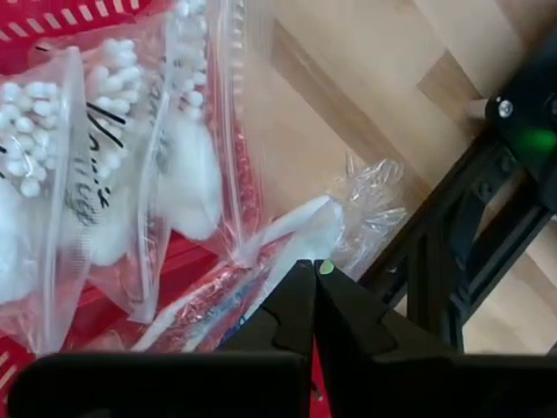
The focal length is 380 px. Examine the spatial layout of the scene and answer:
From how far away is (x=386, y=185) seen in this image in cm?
23.7

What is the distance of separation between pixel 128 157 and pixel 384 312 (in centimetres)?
9.5

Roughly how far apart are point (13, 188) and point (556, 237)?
0.34 metres

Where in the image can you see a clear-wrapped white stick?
(305, 221)

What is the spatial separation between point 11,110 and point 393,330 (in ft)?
0.41

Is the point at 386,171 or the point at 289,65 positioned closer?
the point at 289,65

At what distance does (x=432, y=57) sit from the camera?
0.749 ft

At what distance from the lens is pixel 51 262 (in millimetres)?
122

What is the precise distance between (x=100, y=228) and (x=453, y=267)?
17.1 cm

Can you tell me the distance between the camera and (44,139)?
0.12 meters

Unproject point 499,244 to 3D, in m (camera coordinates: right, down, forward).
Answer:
(0.145, 0.023, 0.246)

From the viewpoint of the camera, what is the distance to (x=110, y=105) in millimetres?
120

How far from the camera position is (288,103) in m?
0.21

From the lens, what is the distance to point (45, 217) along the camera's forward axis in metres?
0.12

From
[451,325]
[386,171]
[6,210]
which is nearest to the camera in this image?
[6,210]

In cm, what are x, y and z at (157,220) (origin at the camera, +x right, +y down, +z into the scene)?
(-4.2, 0.4, 13.0)

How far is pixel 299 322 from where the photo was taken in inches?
2.69

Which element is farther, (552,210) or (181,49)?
(552,210)
